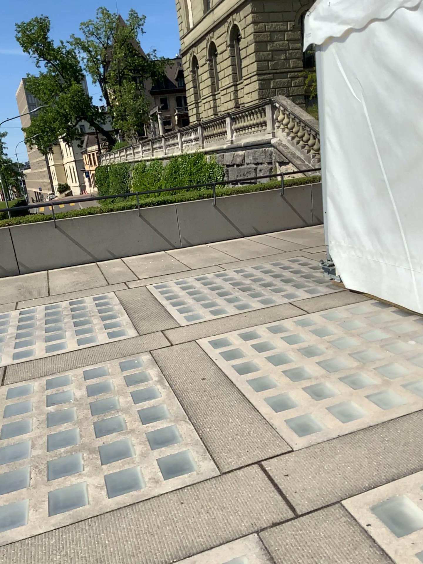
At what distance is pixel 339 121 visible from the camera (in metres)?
4.62

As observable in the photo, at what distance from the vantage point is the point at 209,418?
2682 mm

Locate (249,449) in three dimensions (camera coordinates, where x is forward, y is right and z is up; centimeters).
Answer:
(239, 20, -89)

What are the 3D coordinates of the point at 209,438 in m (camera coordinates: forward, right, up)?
(2.49, -0.01, -0.87)

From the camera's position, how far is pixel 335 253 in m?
4.93

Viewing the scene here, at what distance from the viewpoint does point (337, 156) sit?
4.72 metres

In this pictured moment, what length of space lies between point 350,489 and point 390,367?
128 cm

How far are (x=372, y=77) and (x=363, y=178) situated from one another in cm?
86

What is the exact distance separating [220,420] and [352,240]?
267 cm

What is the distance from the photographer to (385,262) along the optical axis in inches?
165

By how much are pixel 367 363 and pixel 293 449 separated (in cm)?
114

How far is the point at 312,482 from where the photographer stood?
2.11 m

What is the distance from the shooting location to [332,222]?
489 cm

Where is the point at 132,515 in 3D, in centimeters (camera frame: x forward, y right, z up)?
(199, -33, -102)

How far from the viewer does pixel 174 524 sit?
1990 mm

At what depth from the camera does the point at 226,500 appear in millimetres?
2057
